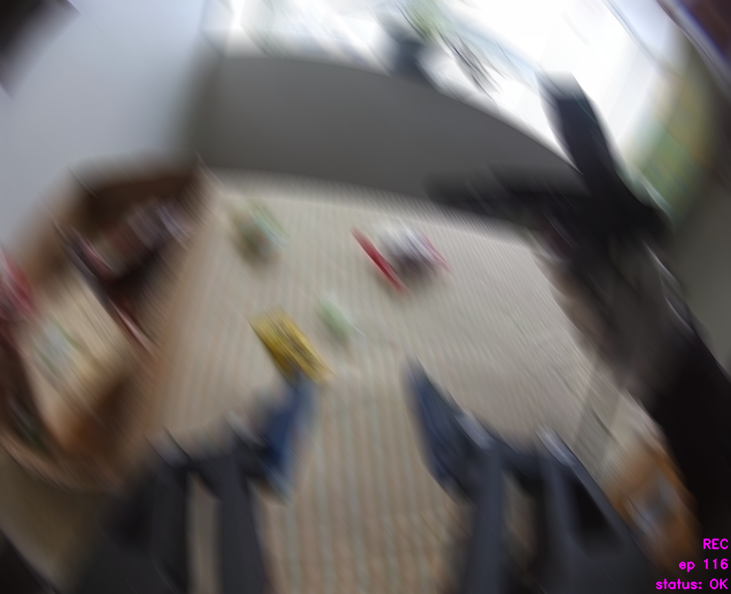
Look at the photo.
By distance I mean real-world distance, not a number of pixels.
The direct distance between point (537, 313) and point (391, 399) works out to 0.247 meters.
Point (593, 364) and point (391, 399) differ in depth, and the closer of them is point (391, 399).
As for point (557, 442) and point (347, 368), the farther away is point (347, 368).
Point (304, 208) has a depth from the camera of 0.302 meters.
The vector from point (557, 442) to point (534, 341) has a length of 0.253 meters.
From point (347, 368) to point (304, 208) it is 0.196 meters.
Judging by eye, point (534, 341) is 0.272 meters from the camera.
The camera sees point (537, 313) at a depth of 0.310 meters.
